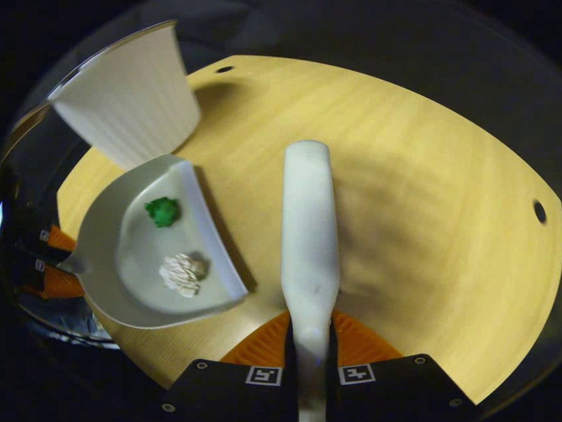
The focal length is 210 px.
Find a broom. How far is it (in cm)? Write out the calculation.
Location: (309, 228)
Edge pixels: (283, 296), (337, 296)
Span in the image = 337 − 283 = 54 px
Physical span ≈ 2.8 cm
Depth = focal length × physical span ÷ span in the image = 210 × 2.8 ÷ 54 = 10.9 cm
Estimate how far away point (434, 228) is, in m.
0.195
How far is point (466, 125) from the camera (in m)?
0.256
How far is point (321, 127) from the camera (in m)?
0.259
